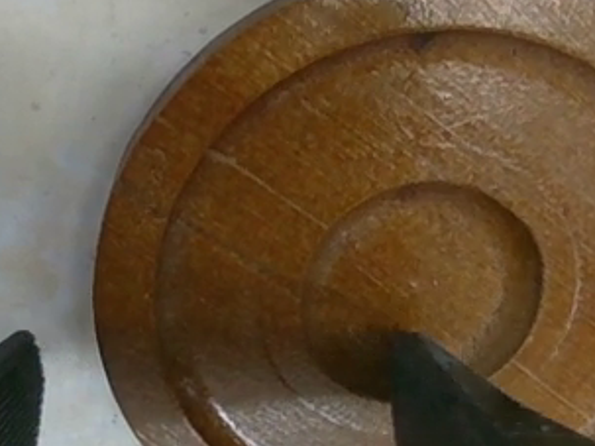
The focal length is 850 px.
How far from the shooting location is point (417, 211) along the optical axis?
14.1 centimetres

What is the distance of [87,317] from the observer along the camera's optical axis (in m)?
0.150

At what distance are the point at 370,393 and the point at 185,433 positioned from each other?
3.3cm

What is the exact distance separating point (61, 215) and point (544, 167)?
0.080 meters

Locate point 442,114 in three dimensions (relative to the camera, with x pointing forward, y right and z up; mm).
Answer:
(134, 22, 17)

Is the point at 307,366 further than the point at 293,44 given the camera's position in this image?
Yes

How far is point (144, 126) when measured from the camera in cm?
13.0

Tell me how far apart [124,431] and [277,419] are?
0.102ft

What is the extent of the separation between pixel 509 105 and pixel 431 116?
0.039 feet

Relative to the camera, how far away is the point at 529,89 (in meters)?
0.133

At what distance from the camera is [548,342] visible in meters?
0.150

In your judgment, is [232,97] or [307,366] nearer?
[232,97]

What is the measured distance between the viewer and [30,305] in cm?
14.8

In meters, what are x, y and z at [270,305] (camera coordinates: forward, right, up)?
(0.143, -0.005, -0.014)

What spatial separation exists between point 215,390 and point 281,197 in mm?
37

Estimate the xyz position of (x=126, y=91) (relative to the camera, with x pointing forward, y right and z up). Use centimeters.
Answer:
(13.6, -2.8, 2.1)

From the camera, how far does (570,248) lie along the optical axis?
144 mm

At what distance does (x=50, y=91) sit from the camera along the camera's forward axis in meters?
0.135

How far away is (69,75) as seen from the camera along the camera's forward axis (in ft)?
0.441

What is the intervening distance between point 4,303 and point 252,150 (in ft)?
0.178
